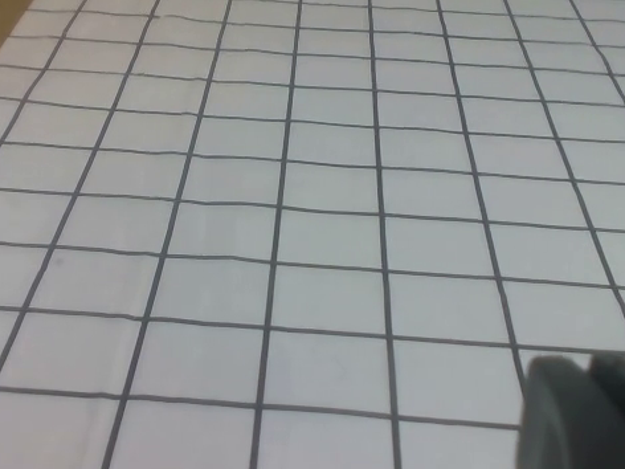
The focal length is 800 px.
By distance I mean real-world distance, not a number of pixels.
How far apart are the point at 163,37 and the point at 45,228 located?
0.642 ft

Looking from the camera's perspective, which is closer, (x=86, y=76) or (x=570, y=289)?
(x=570, y=289)

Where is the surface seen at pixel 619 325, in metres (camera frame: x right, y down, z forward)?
(0.121, 0.036, 0.325)

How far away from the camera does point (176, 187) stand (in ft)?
1.239

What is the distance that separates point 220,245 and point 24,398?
10.7cm

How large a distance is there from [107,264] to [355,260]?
0.105 m

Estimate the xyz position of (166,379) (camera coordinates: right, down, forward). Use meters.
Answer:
(-0.053, 0.053, 0.286)

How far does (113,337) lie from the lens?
0.985 ft

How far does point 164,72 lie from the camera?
46.6 centimetres

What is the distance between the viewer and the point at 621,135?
440 mm

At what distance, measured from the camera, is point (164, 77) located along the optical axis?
46.1 centimetres

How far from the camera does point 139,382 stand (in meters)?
0.284

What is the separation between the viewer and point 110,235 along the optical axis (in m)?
0.347

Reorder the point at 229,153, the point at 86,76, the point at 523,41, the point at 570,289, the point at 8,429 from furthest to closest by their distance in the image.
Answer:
the point at 523,41, the point at 86,76, the point at 229,153, the point at 570,289, the point at 8,429

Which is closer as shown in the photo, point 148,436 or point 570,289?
point 148,436

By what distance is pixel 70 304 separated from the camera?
0.312 m

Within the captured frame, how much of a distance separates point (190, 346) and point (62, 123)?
0.577ft

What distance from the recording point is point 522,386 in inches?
11.58

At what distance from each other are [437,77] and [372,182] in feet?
0.391

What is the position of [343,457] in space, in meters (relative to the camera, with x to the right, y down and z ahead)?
(0.010, 0.074, 0.265)

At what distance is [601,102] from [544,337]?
0.667 feet

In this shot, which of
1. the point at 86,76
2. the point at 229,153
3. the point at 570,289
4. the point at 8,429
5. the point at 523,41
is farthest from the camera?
the point at 523,41

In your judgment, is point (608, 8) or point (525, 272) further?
point (608, 8)
